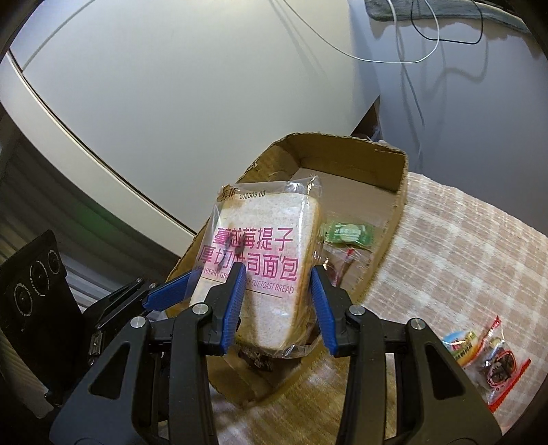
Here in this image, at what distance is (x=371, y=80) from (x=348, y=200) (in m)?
0.48

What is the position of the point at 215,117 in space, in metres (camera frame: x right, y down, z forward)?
(-0.081, -0.135, 0.257)

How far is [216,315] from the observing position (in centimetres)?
7.5

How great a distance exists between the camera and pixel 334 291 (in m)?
0.09

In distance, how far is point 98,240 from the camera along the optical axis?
0.30 meters

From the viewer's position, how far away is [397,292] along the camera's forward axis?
0.521 ft

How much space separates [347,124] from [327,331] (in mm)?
498

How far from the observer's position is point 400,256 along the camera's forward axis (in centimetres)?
17.4

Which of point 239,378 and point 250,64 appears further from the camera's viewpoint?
point 250,64

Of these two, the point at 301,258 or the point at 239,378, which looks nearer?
the point at 301,258

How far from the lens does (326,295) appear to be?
0.288ft

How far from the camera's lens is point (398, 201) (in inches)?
5.54

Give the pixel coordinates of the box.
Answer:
(389,192)

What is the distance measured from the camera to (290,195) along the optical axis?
127 millimetres

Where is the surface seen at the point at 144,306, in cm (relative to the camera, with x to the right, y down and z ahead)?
(-9.8, 6.7, 12.5)

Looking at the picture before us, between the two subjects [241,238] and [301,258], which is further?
[241,238]

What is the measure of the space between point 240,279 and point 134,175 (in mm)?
205

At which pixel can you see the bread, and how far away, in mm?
(263, 270), 117 mm

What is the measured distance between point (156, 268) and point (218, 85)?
375mm

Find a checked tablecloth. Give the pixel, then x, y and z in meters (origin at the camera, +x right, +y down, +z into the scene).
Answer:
[455, 239], at (0.176, 0.023, 0.149)
